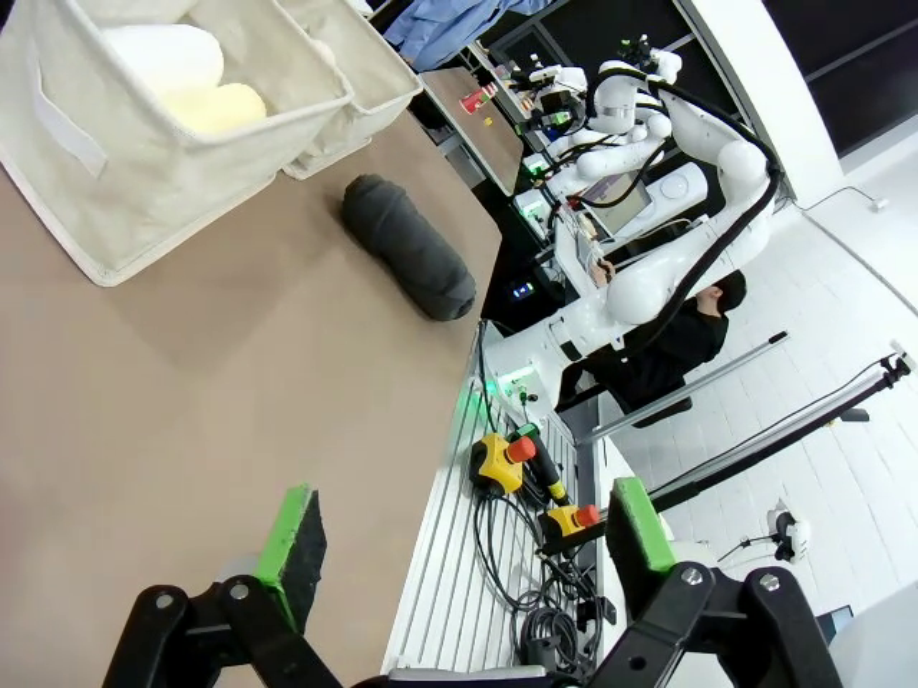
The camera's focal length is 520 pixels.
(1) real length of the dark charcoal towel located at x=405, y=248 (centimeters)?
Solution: 22
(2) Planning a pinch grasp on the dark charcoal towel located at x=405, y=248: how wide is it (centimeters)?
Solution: 7
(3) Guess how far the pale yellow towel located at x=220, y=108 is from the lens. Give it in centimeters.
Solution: 38
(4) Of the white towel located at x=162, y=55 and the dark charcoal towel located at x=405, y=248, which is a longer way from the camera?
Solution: dark charcoal towel
